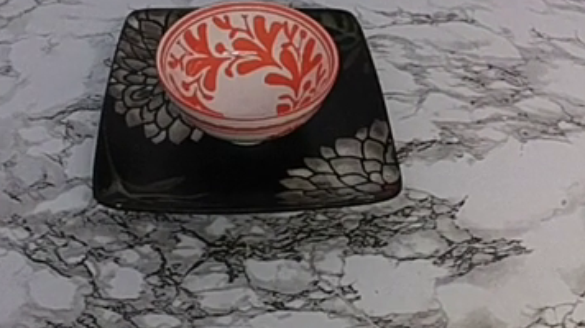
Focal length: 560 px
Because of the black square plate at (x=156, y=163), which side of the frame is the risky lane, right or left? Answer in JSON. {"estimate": "left"}
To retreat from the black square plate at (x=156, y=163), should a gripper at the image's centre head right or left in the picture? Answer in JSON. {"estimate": "right"}
